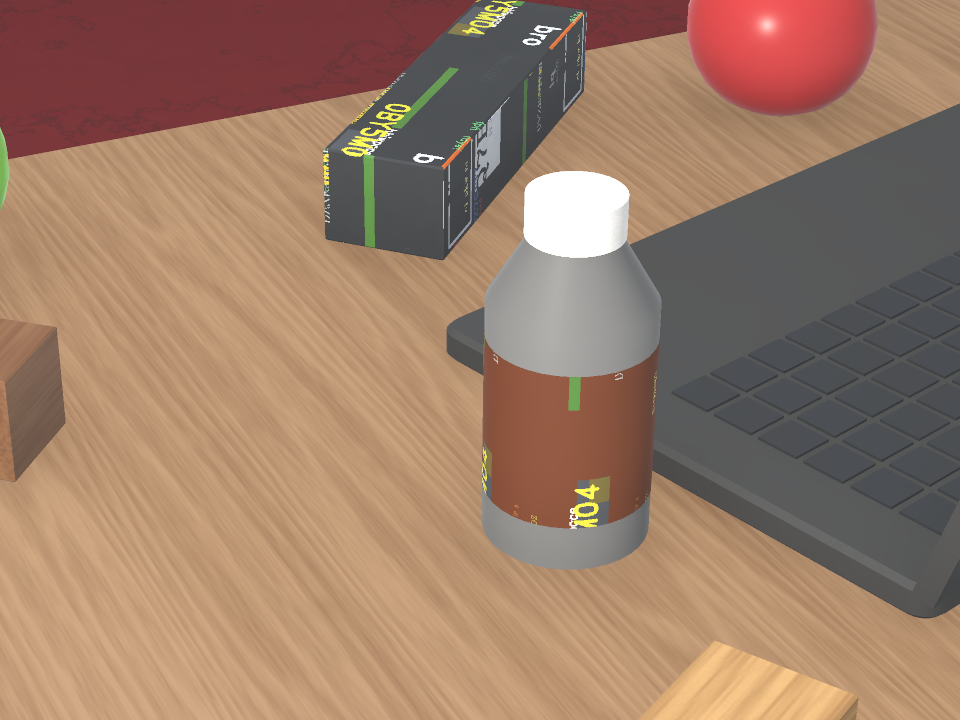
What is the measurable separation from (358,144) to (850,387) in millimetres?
216

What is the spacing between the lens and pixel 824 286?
81.4cm

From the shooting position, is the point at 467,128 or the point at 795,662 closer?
the point at 795,662

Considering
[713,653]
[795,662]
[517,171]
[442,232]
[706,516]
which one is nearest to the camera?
[713,653]

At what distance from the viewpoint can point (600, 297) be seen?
25.29 inches

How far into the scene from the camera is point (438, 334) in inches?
31.69

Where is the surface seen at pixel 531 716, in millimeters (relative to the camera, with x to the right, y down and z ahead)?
(14, 98, 620)

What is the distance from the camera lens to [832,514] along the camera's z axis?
686 mm

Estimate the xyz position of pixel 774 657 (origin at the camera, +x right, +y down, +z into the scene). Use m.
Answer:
(0.084, 0.085, 0.644)

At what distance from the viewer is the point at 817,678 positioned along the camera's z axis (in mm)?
636

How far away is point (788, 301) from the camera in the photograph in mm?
804

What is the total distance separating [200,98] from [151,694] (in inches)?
99.30

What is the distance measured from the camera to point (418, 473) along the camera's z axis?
726mm

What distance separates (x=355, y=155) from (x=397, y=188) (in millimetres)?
20

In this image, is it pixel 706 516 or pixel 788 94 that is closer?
pixel 706 516

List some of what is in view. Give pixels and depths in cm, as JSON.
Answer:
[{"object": "box", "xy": [454, 128], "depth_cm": 86.6}]

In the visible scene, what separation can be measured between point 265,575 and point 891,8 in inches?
21.32

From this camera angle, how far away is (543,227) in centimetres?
63.9
